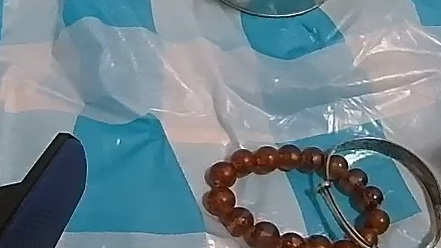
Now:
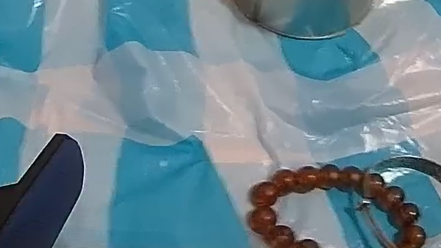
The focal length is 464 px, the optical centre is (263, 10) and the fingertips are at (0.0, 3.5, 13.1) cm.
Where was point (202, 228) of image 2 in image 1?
[157, 209]
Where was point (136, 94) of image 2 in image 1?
[94, 70]
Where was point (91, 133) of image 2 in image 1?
[48, 111]
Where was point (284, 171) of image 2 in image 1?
[242, 151]
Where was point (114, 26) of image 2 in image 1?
[73, 1]
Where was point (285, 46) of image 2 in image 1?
[247, 23]
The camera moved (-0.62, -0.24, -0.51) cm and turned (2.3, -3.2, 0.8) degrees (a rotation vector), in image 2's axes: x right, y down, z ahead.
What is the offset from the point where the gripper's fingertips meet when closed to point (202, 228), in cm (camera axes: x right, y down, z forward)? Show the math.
Same point in image 1: (157, 209)
Lens distortion: too large to triangulate
Estimated depth ~ 16.3 cm
Right of the camera ~ -2.4 cm
Down from the camera ~ 8.4 cm
Offset = (right, down, depth) - fingertips = (-2.4, 8.4, 16.3) - (0.0, 3.5, 13.1) = (-2.4, 4.9, 3.2) cm
Would the fingertips close on that exact spot? no
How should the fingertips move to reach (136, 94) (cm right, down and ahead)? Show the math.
Same point in image 1: (94, 70)
Lens distortion: too large to triangulate
Estimated depth ~ 20.9 cm
Right of the camera ~ -5.9 cm
Down from the camera ~ 3.9 cm
Offset = (right, down, depth) - fingertips = (-5.9, 3.9, 20.9) - (0.0, 3.5, 13.1) = (-5.9, 0.4, 7.8) cm
Would the fingertips close on that exact spot? no
